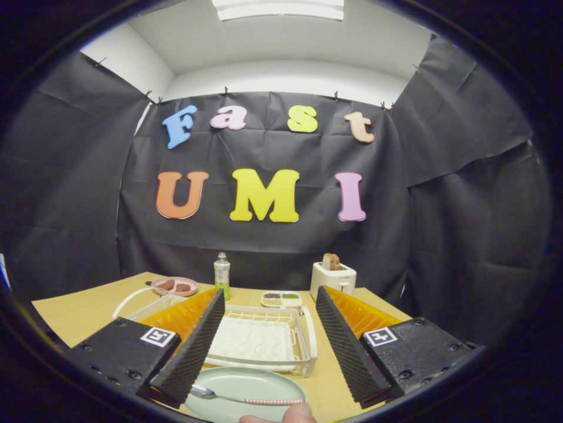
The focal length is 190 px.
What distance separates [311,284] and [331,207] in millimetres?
439

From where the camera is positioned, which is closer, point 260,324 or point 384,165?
point 260,324

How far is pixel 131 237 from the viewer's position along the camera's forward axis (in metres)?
0.79

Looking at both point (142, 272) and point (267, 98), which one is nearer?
point (142, 272)

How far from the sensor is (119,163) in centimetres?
74.3

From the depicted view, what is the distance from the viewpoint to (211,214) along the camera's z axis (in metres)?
0.89

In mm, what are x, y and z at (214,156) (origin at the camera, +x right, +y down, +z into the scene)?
(-355, -338, 925)

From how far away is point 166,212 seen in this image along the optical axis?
2.827 feet

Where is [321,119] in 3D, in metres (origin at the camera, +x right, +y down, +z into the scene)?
(0.240, -0.626, 0.981)

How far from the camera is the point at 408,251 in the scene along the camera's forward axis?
864mm

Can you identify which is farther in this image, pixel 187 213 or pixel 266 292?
pixel 187 213

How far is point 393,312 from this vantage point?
44.4 cm

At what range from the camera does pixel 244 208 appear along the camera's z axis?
91.1 centimetres

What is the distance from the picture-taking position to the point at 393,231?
2.902 ft

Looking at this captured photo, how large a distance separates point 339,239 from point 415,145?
0.75 m

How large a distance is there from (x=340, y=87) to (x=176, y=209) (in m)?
1.43

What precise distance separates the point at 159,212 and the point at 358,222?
1.05 metres

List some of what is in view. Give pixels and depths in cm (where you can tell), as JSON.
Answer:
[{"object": "wooden table", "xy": [74, 314]}, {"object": "pale green plate", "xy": [244, 382]}, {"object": "small divided tray", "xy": [281, 299], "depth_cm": 64.6}, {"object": "white basket", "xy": [151, 302]}, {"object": "bottle", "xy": [221, 274], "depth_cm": 64.4}, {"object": "person", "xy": [297, 414]}]
